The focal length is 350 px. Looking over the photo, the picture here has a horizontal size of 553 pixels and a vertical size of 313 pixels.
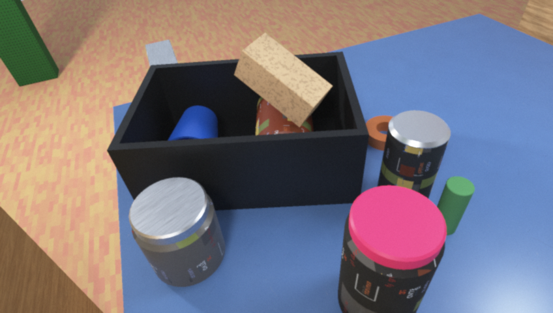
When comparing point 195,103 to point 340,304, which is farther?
point 195,103

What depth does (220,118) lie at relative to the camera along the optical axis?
60.7 cm

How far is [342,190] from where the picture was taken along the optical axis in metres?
0.453

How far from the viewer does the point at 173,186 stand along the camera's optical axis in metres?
0.382

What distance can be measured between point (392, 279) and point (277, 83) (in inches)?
10.46

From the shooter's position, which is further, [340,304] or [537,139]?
[537,139]

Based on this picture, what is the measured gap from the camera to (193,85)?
56.2cm

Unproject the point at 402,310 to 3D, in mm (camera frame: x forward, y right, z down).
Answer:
(299, 108, 132)

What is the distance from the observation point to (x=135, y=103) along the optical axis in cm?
47.1

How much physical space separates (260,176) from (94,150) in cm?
168.3

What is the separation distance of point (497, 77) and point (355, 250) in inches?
22.64

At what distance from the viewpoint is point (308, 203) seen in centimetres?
47.1

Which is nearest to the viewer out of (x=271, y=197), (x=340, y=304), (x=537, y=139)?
(x=340, y=304)

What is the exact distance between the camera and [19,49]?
2.249 meters

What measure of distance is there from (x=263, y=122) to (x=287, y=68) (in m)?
0.084

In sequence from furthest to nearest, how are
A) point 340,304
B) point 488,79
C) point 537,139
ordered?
point 488,79 > point 537,139 > point 340,304

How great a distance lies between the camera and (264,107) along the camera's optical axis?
513mm

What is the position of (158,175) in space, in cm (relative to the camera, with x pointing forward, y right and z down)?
(43.1, -14.6, 2.3)

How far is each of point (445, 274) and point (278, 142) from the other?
237 mm

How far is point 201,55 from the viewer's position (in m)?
2.542

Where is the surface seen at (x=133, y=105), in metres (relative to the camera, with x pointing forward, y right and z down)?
(0.468, -0.192, -0.069)

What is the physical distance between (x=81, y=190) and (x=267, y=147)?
5.004ft
